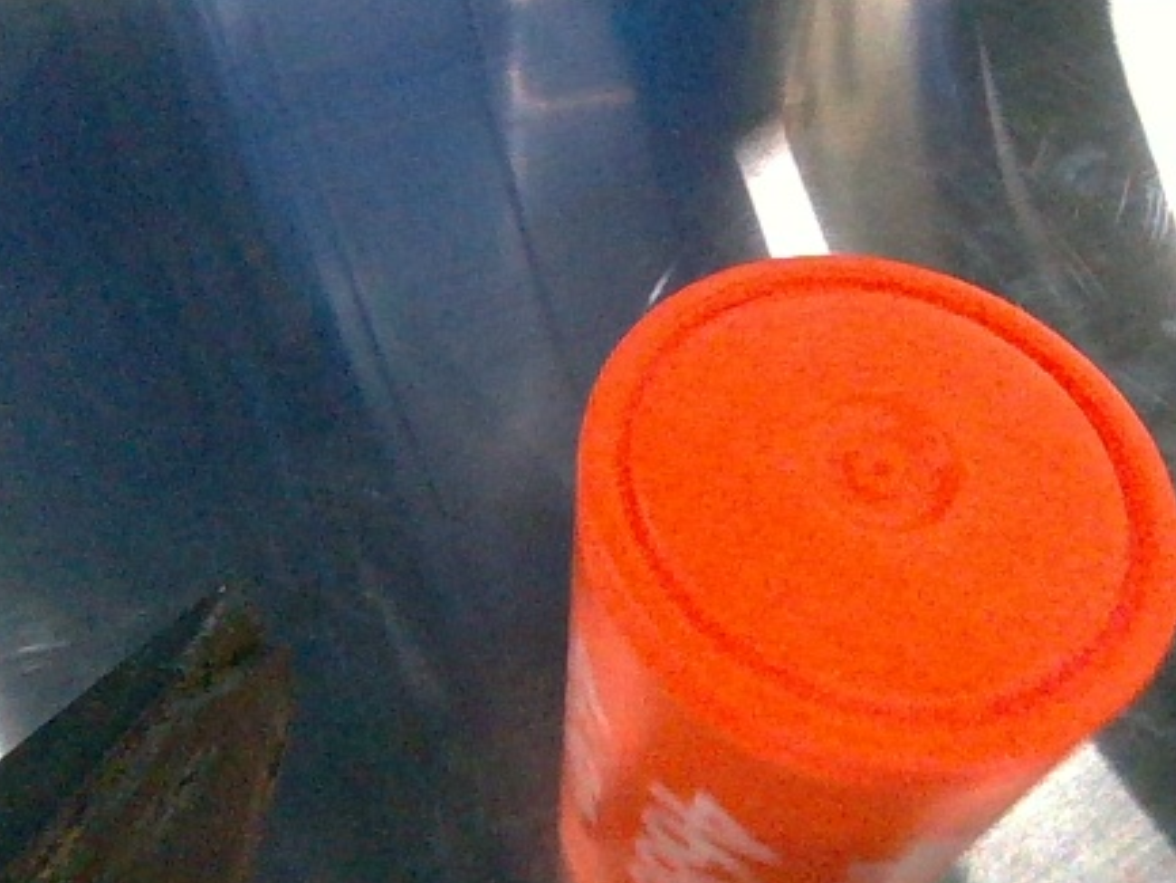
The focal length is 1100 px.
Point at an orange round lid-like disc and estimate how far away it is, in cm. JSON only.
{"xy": [881, 517], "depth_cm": 8.4}
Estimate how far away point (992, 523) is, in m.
0.085
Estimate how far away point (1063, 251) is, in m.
0.241
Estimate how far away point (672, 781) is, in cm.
9.7
